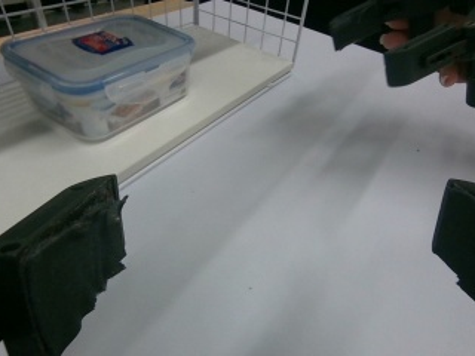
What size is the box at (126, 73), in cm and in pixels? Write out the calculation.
Physical size ~ 12.4 cm
Edges: (28, 96), (190, 59)
Apparent size = sqrt((190 - 28)**2 + (96 - 59)**2) = 166 px
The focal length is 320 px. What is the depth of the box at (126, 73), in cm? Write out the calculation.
Depth = focal length * physical size / apparent size = 320 * 12.4 / 166 = 23.9 cm
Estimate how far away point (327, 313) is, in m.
0.181
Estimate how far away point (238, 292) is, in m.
0.184
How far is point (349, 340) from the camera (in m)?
0.172
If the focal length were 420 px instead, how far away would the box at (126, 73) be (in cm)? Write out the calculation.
Depth = focal length * physical size / apparent size = 420 * 12.4 / 166 = 31.4 cm
